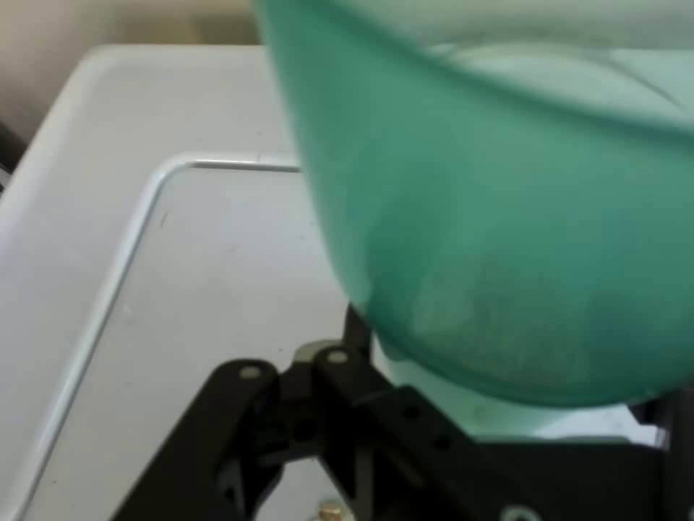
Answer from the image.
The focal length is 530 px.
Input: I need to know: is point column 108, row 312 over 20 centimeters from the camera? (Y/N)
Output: Y
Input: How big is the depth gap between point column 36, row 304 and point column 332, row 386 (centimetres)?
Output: Close to 14.4 centimeters.
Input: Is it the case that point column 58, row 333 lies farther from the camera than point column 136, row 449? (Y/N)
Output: Y
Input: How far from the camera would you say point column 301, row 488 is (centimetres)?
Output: That's 19.0 centimeters.
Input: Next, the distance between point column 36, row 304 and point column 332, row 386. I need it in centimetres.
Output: About 20.0 centimeters.
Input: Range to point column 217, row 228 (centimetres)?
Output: I'd estimate 25.5 centimeters.
